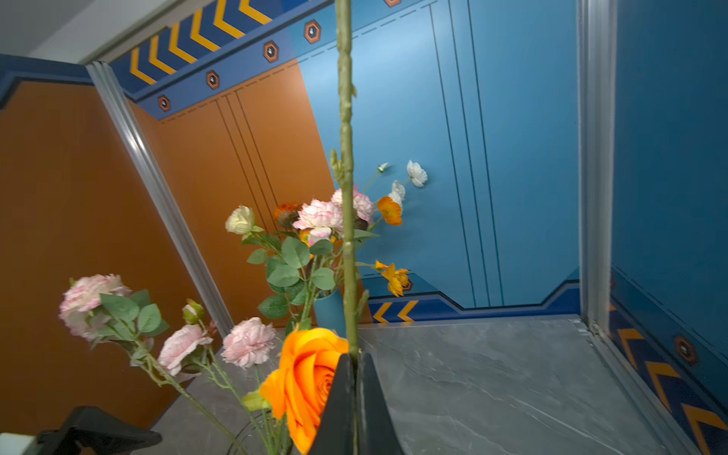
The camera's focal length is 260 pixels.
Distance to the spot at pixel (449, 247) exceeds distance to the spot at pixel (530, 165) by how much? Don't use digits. twelve centimetres
